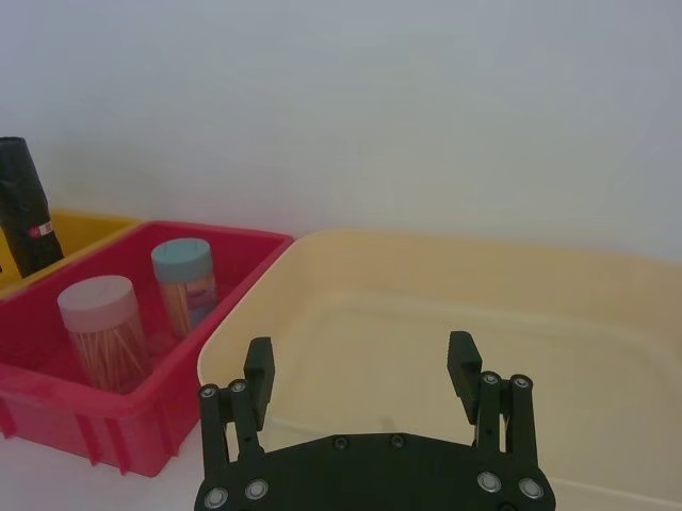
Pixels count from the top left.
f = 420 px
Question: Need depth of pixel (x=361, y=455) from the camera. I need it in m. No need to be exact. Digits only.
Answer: 0.10

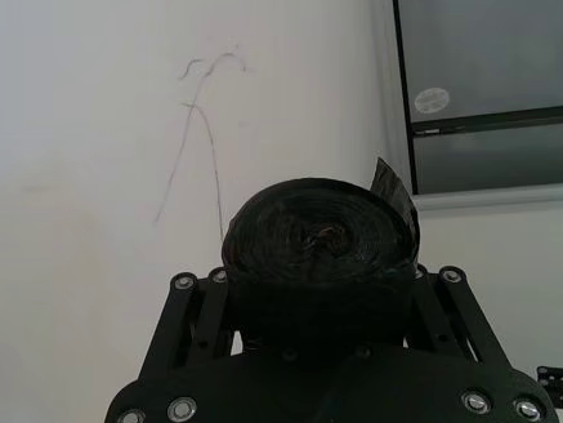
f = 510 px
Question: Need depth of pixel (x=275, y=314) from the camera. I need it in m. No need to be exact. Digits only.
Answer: 0.13

